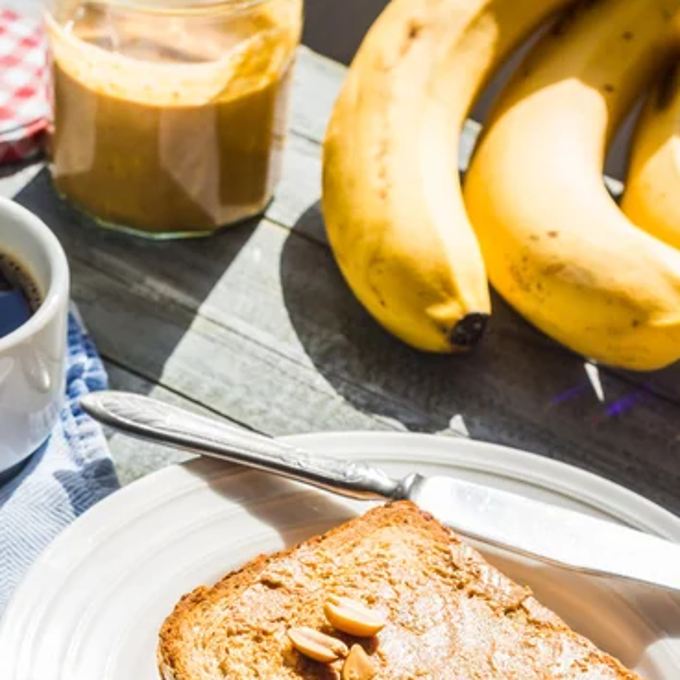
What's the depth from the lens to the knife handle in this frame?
550 millimetres
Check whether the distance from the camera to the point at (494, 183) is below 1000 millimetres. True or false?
True
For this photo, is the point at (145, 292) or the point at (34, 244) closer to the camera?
The point at (34, 244)
